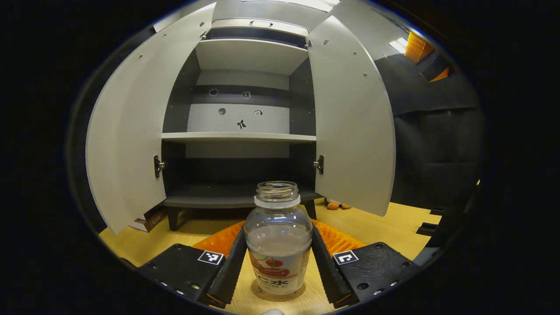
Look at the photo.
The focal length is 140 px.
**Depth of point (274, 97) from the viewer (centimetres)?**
62.4 centimetres.

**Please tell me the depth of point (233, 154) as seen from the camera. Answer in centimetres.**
58.1 centimetres.

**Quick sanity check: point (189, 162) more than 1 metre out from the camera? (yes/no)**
No.

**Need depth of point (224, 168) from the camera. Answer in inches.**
22.5 inches.

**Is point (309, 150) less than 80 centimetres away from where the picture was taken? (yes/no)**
Yes.

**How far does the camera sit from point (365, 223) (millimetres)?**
389 millimetres.

